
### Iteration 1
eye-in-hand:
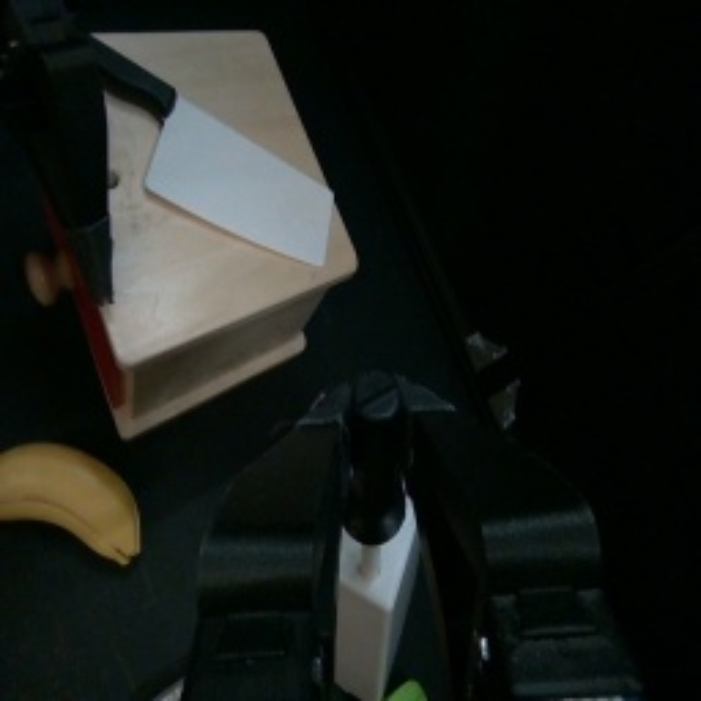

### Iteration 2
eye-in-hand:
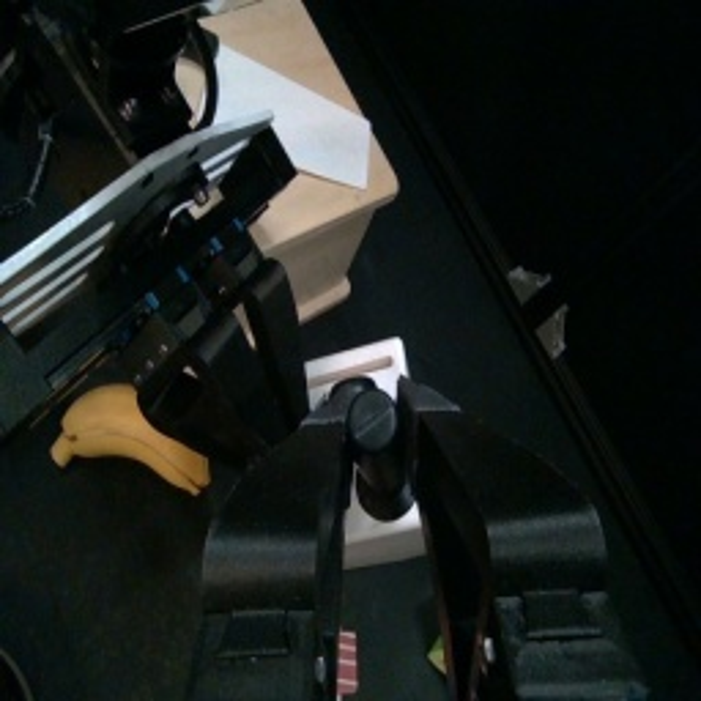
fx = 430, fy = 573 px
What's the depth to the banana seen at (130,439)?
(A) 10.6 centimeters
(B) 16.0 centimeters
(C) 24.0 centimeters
(C) 24.0 centimeters
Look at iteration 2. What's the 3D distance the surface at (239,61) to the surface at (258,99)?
2.4 centimeters
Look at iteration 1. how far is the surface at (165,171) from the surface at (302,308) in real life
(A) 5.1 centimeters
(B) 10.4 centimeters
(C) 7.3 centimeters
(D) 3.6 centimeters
(B) 10.4 centimeters
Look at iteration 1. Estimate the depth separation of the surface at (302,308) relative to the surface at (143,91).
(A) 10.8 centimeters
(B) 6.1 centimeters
(B) 6.1 centimeters
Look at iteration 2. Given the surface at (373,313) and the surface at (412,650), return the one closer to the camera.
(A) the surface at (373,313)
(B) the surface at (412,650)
(B) the surface at (412,650)
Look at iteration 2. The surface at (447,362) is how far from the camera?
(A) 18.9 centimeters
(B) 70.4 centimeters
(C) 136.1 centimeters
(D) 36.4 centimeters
(D) 36.4 centimeters
